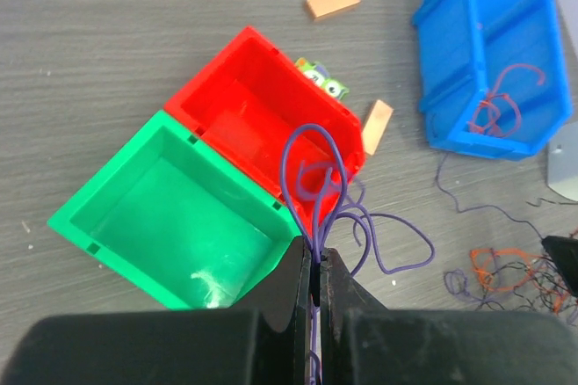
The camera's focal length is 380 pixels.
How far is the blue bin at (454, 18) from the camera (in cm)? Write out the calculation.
Real size ≈ 17.7 cm
Edges: (422, 81), (565, 70)
Apparent size = √((565 - 422)² + (81 - 70)²) = 143 px
Depth = focal length · real size / apparent size = 380 · 17.7 / 143 = 47.0 cm
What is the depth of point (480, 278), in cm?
50.3
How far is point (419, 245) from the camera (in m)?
0.48
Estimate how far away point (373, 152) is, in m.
0.46
